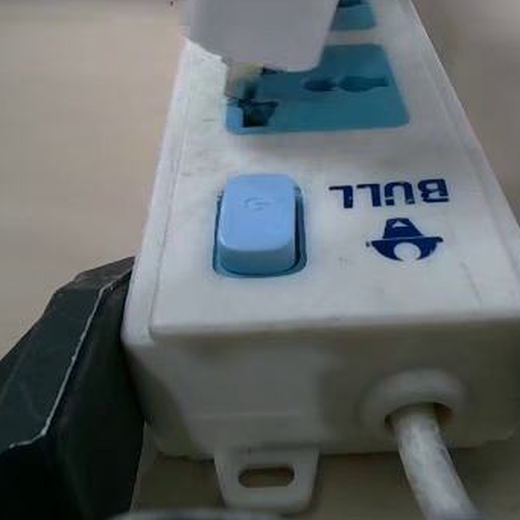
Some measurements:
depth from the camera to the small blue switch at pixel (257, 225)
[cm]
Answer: I'd say 7.8 cm.
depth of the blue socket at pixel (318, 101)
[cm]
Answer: I'd say 10.7 cm.
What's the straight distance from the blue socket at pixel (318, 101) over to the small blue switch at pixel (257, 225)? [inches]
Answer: It comes to 1.5 in.
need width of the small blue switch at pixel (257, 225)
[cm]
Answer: It measures about 1.0 cm.
